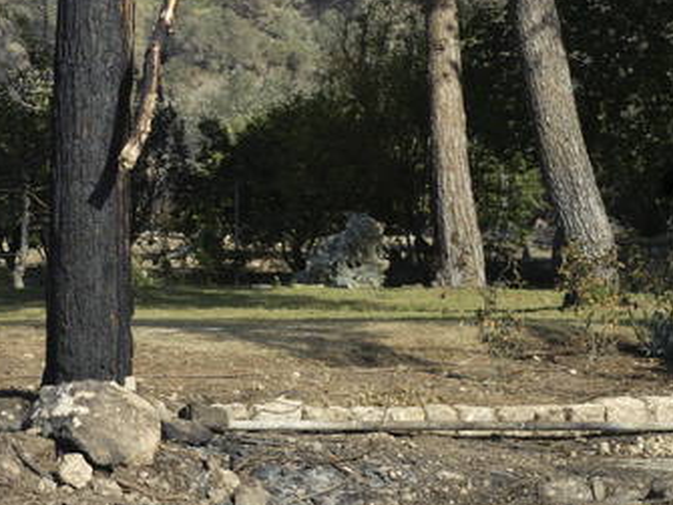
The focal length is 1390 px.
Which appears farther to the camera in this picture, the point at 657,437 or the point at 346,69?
the point at 346,69

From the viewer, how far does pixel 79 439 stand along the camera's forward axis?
249 inches

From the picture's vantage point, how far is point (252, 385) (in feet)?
28.6

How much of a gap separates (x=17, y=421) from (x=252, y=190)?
1776 cm

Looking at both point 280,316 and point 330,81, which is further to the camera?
point 330,81

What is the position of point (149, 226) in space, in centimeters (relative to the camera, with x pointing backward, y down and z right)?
(-2360, -45, -319)

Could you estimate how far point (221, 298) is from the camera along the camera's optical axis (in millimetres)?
17299

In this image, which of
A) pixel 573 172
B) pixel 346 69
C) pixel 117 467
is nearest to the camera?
pixel 117 467

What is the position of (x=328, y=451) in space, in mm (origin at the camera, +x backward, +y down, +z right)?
(-6949, 985, -46)

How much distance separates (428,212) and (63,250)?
727 inches

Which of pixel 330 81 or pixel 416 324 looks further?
pixel 330 81

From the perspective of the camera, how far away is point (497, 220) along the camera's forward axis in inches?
1019

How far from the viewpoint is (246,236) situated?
80.3ft

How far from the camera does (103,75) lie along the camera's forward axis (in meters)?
7.05

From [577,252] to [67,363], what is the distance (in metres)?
4.83

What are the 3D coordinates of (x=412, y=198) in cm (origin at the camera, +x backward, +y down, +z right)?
(-2441, -94, 128)

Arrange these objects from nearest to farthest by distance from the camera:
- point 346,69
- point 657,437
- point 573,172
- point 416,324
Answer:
point 657,437 < point 416,324 < point 573,172 < point 346,69

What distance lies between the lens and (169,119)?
22.3m

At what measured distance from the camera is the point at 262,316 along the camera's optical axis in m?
14.1

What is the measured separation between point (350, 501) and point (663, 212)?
21.2 meters

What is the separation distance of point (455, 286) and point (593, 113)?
798cm

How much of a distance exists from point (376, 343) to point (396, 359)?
2.47ft

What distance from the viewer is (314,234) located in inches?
968
